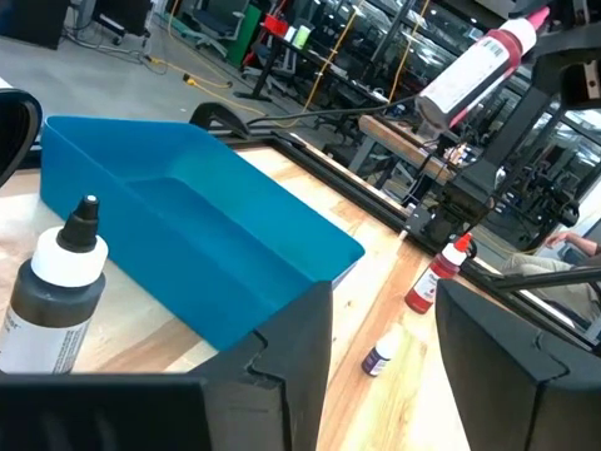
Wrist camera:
What about the small bottle at 60,282, within 0.3 m of the jaw tips? Yes or no? Answer: yes
